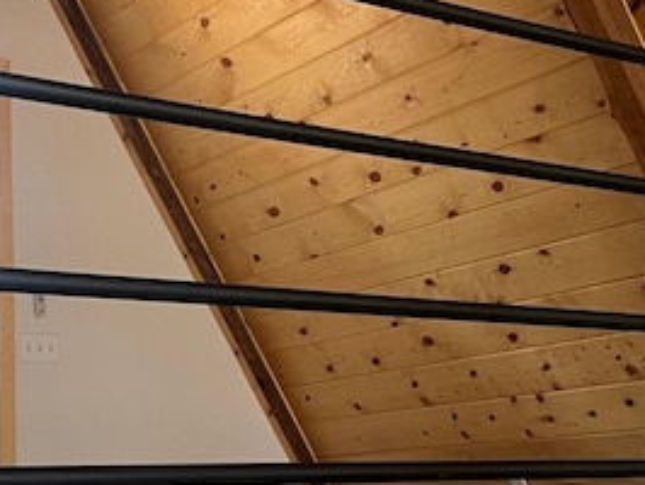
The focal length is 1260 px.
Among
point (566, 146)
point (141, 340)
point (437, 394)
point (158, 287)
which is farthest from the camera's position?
point (141, 340)

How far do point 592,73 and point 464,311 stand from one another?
64.2 inches

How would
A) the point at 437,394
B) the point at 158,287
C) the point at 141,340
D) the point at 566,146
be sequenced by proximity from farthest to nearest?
the point at 141,340 > the point at 437,394 > the point at 566,146 > the point at 158,287

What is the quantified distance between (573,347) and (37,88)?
234cm

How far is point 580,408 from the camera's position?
3135 millimetres

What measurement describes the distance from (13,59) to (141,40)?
2.56 feet

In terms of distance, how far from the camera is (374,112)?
305 cm

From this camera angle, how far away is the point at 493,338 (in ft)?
10.4

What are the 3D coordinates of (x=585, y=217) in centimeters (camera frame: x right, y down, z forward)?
(57, -5, 275)

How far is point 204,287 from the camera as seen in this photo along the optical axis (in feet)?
2.84

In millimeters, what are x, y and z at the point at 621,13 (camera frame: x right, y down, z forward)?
(556, -424, 2380)

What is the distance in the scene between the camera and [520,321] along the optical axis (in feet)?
3.50

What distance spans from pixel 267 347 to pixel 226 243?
0.36 metres

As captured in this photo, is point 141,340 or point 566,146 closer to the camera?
point 566,146

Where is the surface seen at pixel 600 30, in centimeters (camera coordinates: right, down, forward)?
(53, -40, 243)

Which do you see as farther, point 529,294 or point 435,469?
point 529,294

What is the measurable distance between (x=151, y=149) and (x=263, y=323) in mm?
629

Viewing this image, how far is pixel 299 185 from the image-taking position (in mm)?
3365

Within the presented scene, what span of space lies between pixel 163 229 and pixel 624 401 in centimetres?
191

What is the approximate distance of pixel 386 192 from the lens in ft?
10.3

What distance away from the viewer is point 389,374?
11.6 feet

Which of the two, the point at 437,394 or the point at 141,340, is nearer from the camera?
the point at 437,394

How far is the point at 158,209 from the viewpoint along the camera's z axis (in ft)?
13.3
